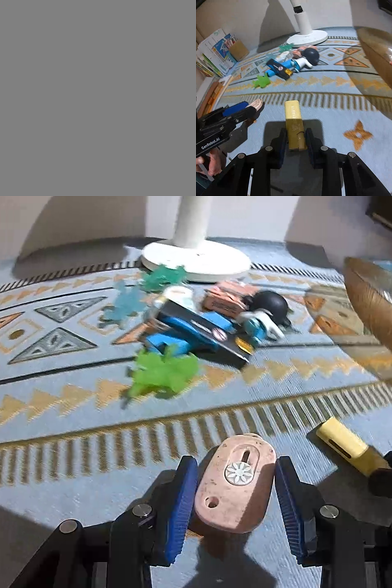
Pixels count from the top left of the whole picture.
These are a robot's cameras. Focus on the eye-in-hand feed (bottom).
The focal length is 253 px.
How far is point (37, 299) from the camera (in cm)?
20.5
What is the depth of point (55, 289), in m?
0.22
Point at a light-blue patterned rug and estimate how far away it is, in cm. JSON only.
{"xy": [32, 494], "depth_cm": 9.7}
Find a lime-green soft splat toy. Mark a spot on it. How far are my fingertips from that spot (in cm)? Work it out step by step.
Where the fingertips would meet: at (233, 463), depth ~ 13.1 cm
Lime-green soft splat toy: at (163, 375), depth ~ 15.6 cm
Forward = object depth - fingertip depth = 15.6 - 13.1 = 2.5 cm
Right of the fingertips ~ -4.4 cm
Down from the fingertips ~ -4.9 cm
Straight-line distance = sqrt(forward**2 + right**2 + down**2) = sqrt(2.5**2 + (-4.4)**2 + (-4.9)**2) = 7.0 cm
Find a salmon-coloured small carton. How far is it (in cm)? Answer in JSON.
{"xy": [229, 299], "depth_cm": 22.8}
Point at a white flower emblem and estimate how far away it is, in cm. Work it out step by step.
Location: (240, 473)
Opposite edges: (224, 473), (253, 473)
Apparent size = 253 - 224 = 29 px
True size ~ 1.4 cm
Depth = focal length * true size / apparent size = 253 * 1.4 / 29 = 12.2 cm
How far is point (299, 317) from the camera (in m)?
0.28
